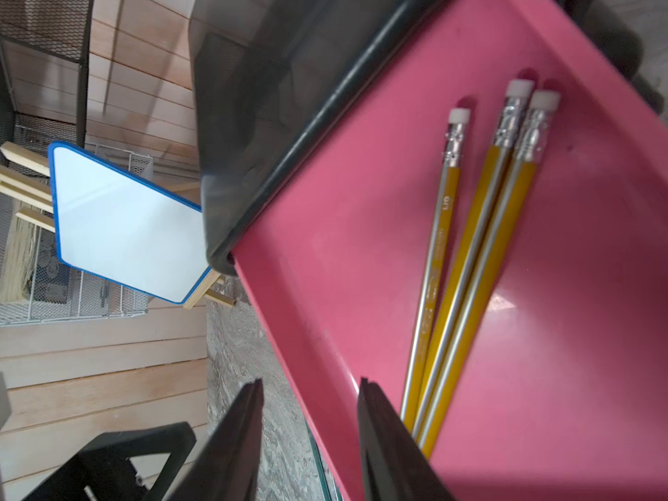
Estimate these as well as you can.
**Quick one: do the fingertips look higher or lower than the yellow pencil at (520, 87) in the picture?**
lower

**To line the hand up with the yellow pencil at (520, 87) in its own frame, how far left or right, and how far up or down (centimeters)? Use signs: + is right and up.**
[6.5, 8.0]

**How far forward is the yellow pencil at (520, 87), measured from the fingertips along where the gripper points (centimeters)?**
4.4

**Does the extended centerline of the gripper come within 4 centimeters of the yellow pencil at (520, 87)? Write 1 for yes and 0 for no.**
0

